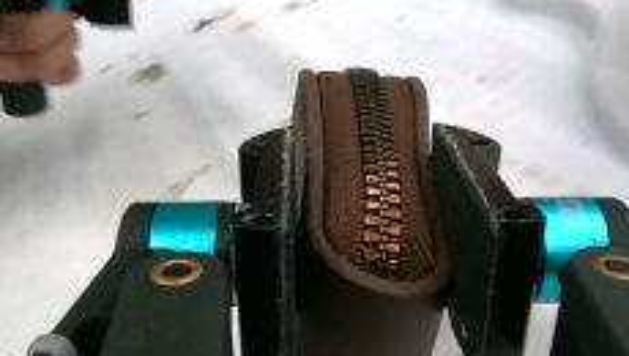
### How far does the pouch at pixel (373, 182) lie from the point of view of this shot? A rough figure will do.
10 cm

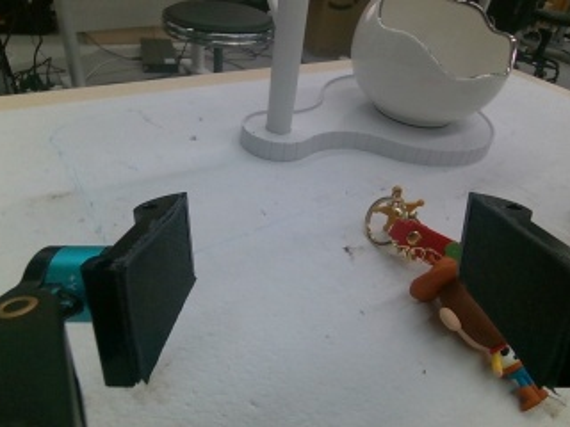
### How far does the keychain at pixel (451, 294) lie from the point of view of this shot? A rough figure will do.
18 cm

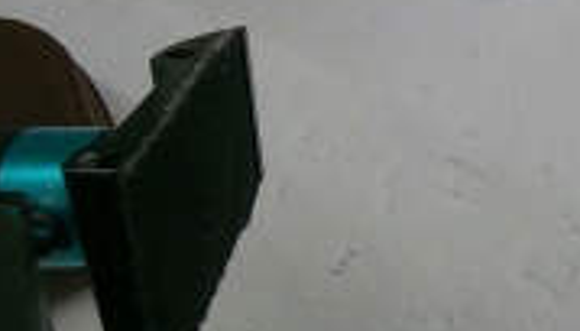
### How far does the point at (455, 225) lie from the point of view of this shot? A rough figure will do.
18 cm

